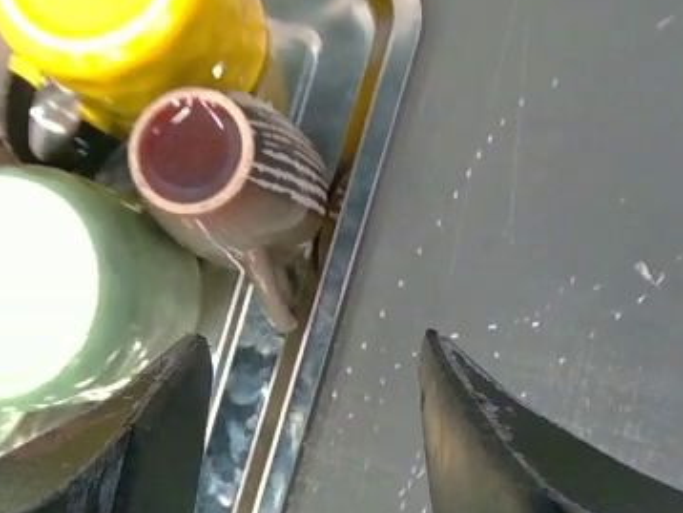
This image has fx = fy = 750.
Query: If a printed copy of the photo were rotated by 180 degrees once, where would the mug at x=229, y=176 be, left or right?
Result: right
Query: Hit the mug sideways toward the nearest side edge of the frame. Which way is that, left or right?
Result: left
